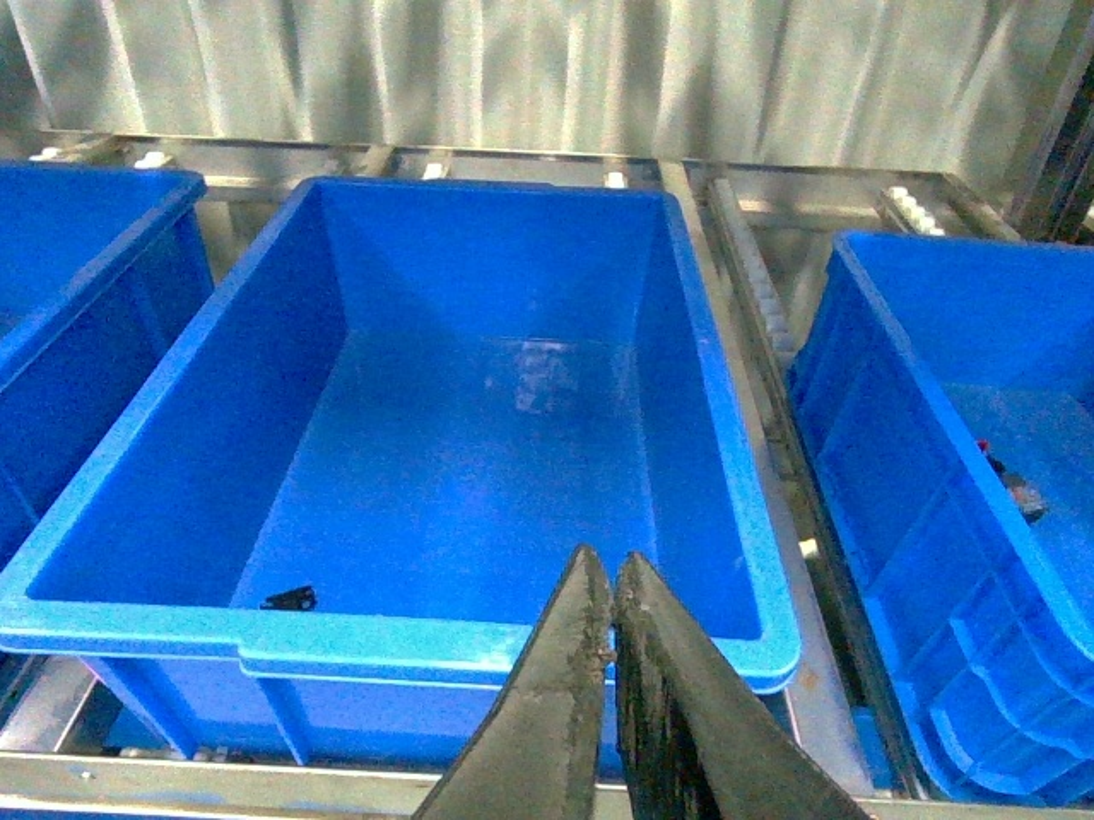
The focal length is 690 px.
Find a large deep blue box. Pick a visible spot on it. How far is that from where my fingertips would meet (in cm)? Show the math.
Where the fingertips would meet: pixel (606, 563), depth ≈ 10.2 cm
Large deep blue box: pixel (441, 385), depth ≈ 69.8 cm
Ahead = object depth - fingertip depth = 69.8 - 10.2 = 59.6 cm
Right of the fingertips ≈ -11.6 cm
Down from the fingertips ≈ -5.7 cm
Straight-line distance = √(ahead² + right² + down²) = √(59.6² + (-11.6)² + (-5.7)²) = 61.0 cm
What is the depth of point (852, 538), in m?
0.514
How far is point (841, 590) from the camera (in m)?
0.472
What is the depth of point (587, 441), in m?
0.642
